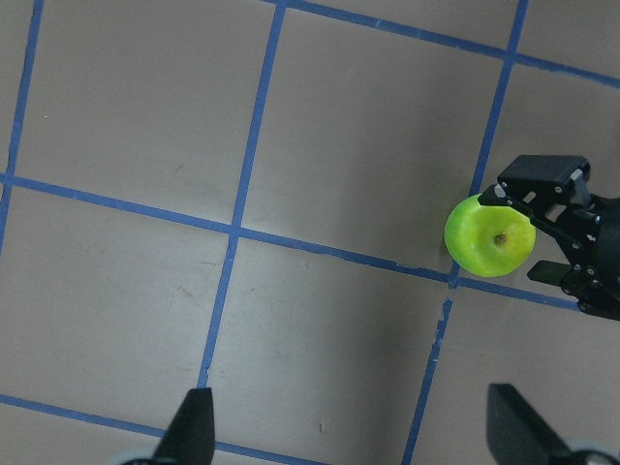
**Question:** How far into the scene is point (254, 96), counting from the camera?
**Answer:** 46.2 centimetres

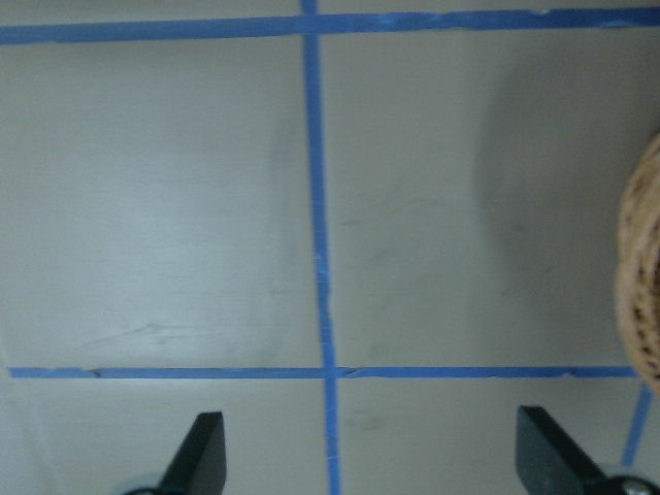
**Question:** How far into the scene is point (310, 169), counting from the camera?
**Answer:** 30.1 centimetres

